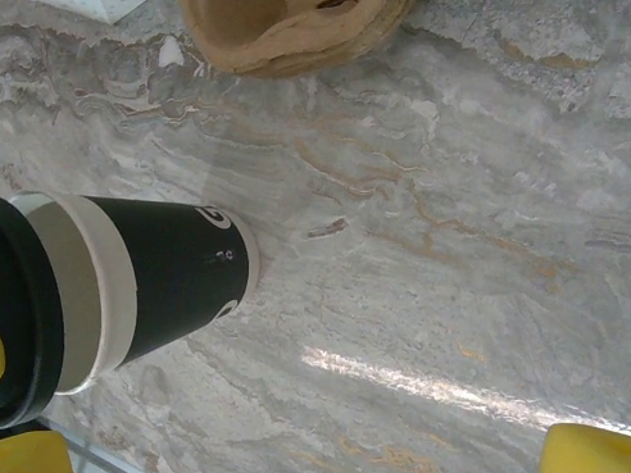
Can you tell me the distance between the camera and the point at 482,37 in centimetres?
20.8

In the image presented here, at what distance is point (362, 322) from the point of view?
25.0 centimetres

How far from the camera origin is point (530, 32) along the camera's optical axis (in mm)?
199

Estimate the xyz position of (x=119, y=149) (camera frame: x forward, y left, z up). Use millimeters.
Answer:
(337, 132, 59)

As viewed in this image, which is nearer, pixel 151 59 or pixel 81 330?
pixel 81 330

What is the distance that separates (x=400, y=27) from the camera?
226 mm

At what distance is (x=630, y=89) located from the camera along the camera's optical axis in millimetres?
183

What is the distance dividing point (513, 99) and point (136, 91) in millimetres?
230

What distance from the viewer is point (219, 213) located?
271 millimetres

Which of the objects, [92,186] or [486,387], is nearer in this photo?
[486,387]

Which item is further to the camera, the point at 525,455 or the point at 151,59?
the point at 151,59

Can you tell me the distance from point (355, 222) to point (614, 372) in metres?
0.125

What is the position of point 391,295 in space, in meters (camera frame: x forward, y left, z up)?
(0.240, -0.036, -0.028)

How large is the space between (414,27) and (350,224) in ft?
0.304

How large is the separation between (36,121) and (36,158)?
0.029 m

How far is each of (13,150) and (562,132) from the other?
0.407 metres

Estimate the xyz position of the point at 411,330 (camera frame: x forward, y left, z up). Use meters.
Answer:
(0.236, -0.045, -0.044)

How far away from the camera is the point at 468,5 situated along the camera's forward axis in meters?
0.210

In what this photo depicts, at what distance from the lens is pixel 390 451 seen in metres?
0.248

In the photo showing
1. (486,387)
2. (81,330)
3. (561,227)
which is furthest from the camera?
(486,387)

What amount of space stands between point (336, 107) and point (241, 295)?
0.111 meters

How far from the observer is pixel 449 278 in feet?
0.736

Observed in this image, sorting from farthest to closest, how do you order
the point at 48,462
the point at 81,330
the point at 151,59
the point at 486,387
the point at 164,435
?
the point at 164,435, the point at 151,59, the point at 486,387, the point at 81,330, the point at 48,462
